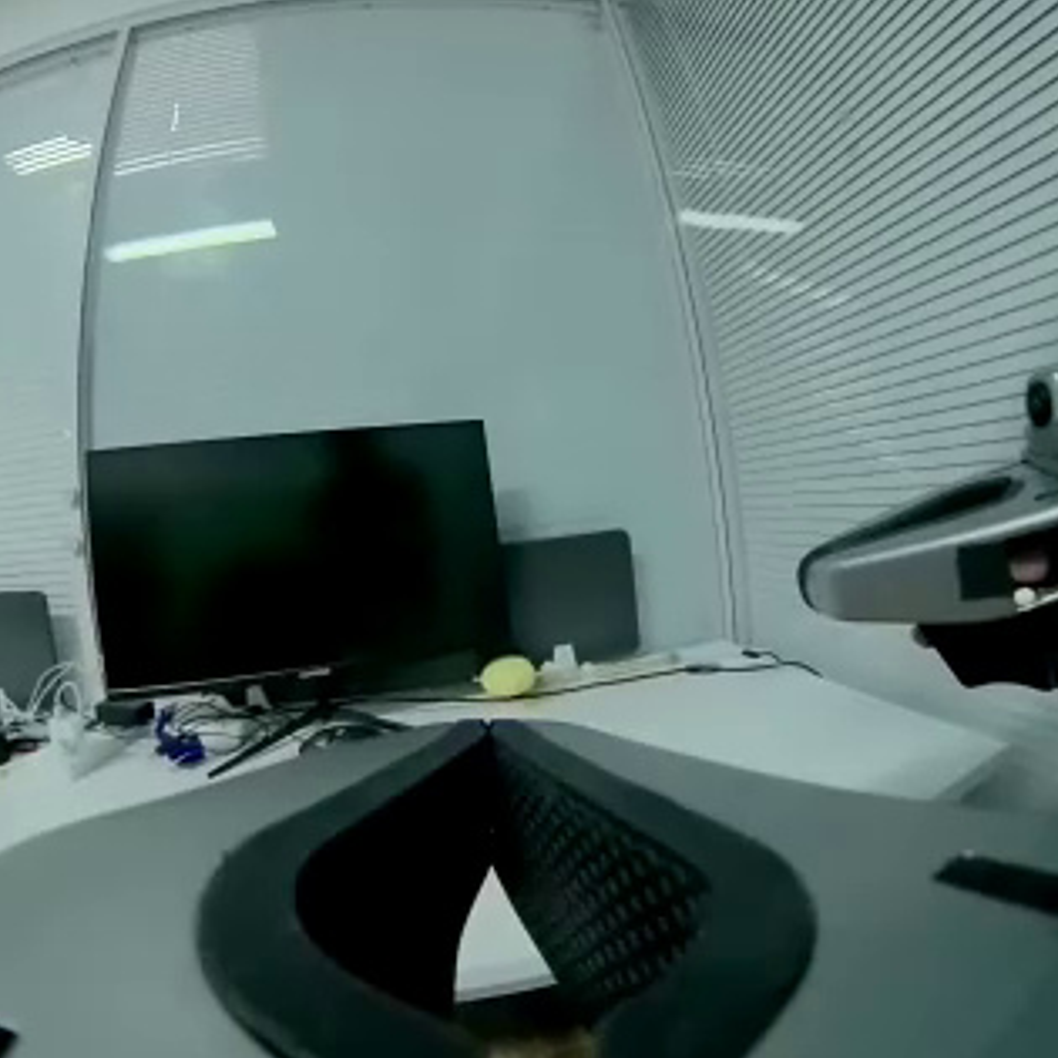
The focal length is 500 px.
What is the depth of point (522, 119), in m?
1.064
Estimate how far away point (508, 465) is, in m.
0.978
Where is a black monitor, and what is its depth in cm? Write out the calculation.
Pixel: (344, 559)
Edge pixels: (286, 434), (306, 672)
Size in pixels = √((306 − 286)² + (672 − 434)²) = 239 px
Actual size ≈ 35.7 cm
Depth = focal length × actual size / size in pixels = 500 × 35.7 / 239 = 74.7 cm
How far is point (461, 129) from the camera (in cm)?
104.0
